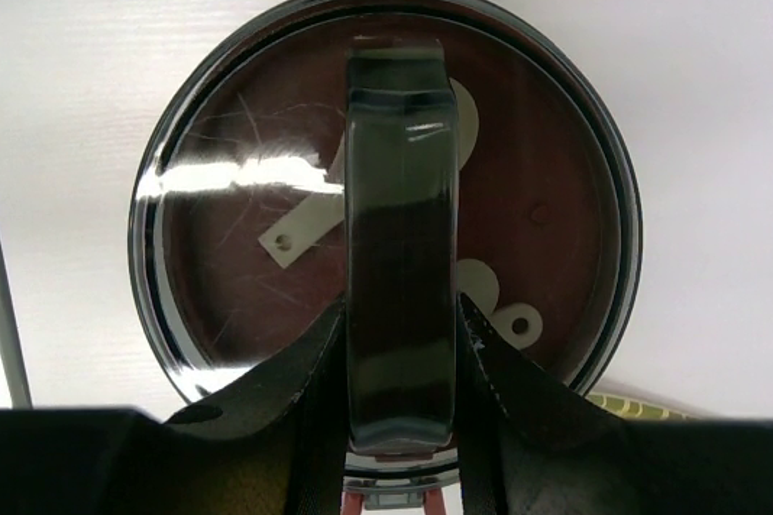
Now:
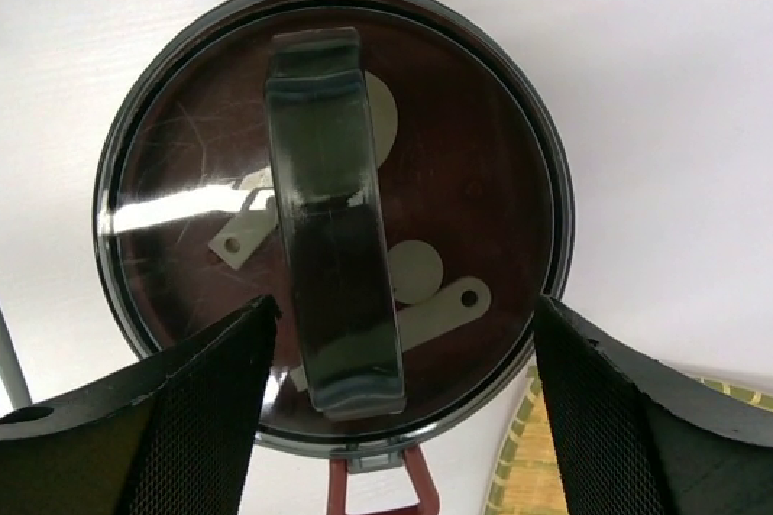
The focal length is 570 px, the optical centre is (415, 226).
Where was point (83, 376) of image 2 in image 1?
[85, 341]
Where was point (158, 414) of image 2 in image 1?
on the gripper
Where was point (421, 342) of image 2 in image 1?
hidden
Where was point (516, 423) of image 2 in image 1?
hidden
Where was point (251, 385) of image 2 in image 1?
on the gripper
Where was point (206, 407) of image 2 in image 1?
on the gripper
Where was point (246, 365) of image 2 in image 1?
on the gripper
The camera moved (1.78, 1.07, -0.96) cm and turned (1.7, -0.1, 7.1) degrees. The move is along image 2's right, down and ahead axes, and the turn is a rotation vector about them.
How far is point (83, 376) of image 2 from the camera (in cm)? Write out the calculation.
Same point in image 1: (85, 341)
Lens distortion: small
Corrected for the turn = (85, 341) rotated by (-1.7, 0.1, -7.1) degrees = (102, 399)
Parallax in y = 399 - 376 = 23 px
Pixels from centre = 399 - 226 = 173 px
Depth = (focal length · move down - pixels from centre · move ahead) / parallax = (570 · 1.07 - 173 · (-0.96)) / 23 = (609.9 - (-166.08)) / 23 = 775.98 / 23 = 33.7 cm
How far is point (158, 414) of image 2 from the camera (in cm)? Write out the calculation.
Same point in image 1: it moves with the camera, so can't triangulate
Depth ≈ 7.9 cm
